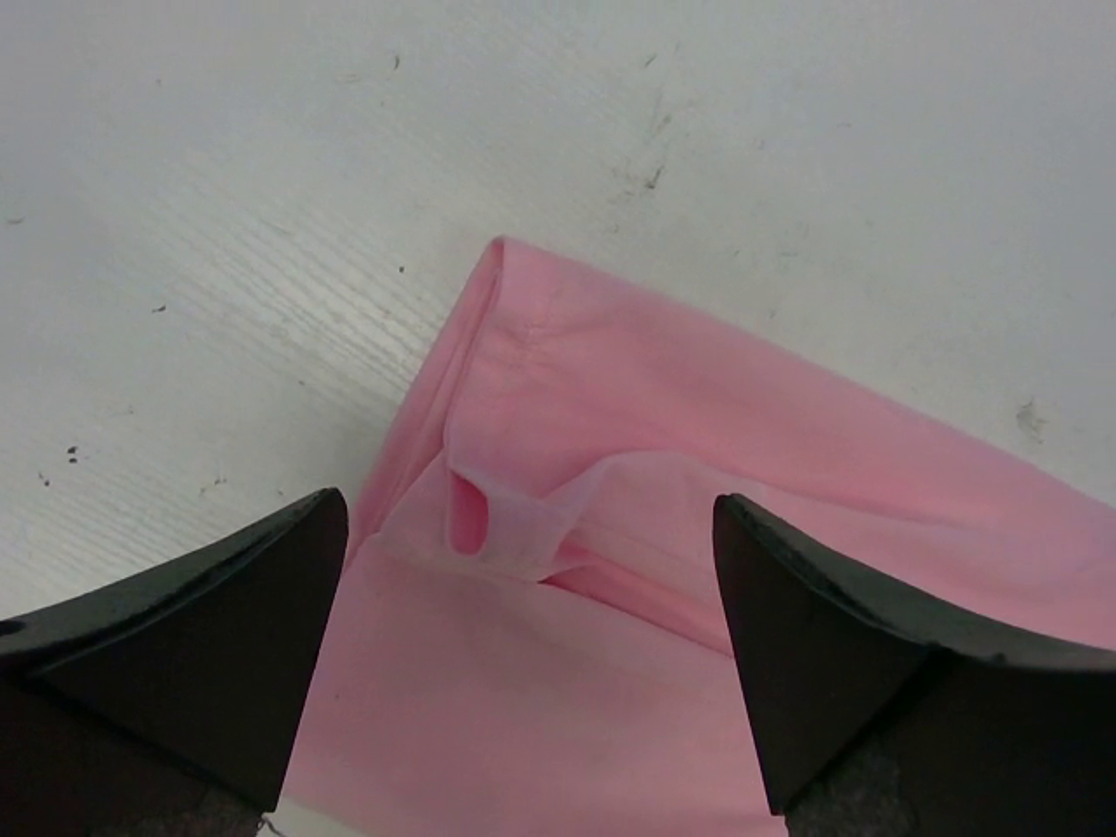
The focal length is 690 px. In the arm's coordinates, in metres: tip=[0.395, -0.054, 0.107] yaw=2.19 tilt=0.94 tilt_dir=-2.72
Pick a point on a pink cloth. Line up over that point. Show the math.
Pink cloth: pixel (525, 679)
Where the gripper would land: (480, 484)
Error right in the picture ≈ 0.019 m
Error up in the picture ≈ -0.069 m
Picture right, in the arm's axes = (cos(yaw), sin(yaw)) = (cos(2.19), sin(2.19)) = (-0.580, 0.814)
Picture up, in the arm's axes = (-sin(yaw), cos(yaw)) = (-0.814, -0.580)
Move = error right × picture right + error up × picture up = 0.019 × (-0.580, 0.814) + (-0.069) × (-0.814, -0.580) = (0.045, 0.055) m
Target = tip + move = (0.395, -0.054) + (0.045, 0.055) = (0.440, 0.001) m
Distance to move = √(0.045² + 0.055²) = 0.071 m
Lined up before the move (within 0.02 m)? 0.071 ≥ 0.02, so no
